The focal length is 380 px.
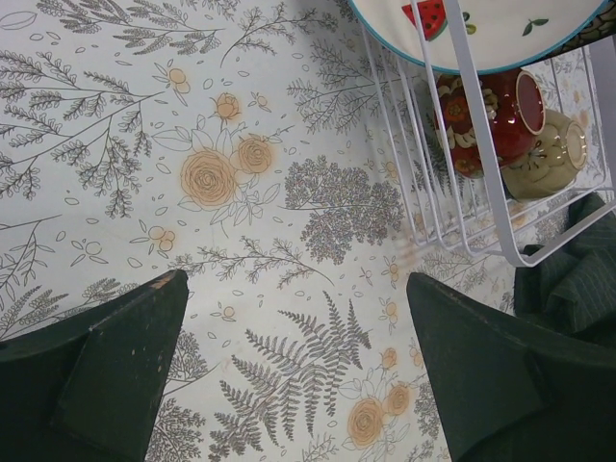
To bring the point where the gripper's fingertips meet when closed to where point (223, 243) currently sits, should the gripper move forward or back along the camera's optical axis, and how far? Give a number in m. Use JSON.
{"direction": "forward", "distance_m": 0.113}

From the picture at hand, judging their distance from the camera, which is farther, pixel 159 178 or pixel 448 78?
pixel 448 78

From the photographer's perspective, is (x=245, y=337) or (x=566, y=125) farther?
(x=566, y=125)

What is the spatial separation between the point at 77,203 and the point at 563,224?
603 mm

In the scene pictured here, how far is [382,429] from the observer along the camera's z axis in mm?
328

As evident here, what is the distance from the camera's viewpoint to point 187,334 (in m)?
0.244

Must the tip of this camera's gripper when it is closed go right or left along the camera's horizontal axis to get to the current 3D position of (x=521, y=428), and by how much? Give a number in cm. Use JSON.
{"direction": "right", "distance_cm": 4.5}

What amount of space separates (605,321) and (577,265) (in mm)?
72

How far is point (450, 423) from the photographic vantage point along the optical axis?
109mm

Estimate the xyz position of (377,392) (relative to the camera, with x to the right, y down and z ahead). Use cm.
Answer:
(6.8, 13.8, 32.8)

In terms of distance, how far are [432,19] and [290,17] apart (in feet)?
0.371

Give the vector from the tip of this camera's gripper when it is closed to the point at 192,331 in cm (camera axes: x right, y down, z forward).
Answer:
(-6.9, 4.5, 9.7)

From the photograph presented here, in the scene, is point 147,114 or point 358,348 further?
point 358,348

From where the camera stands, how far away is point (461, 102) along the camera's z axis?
1.147 feet

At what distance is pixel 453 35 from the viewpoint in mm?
246

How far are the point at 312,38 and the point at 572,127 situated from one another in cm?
29.9

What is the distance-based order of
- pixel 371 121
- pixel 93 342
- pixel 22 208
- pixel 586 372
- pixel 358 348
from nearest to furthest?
pixel 586 372 < pixel 93 342 < pixel 22 208 < pixel 358 348 < pixel 371 121

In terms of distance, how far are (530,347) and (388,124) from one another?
301 millimetres

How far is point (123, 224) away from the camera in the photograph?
0.751 feet

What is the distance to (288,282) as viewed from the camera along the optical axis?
0.288 meters

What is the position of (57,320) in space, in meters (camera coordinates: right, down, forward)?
(-0.135, 0.048, 0.207)

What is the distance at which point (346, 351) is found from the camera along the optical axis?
0.313 metres

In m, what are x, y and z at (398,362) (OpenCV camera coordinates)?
(0.090, 0.117, 0.344)

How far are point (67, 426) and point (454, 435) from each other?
98 mm

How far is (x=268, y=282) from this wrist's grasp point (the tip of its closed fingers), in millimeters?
132

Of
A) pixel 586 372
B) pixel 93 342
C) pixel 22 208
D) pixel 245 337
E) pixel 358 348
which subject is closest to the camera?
pixel 586 372

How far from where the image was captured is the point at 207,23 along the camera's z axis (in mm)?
268
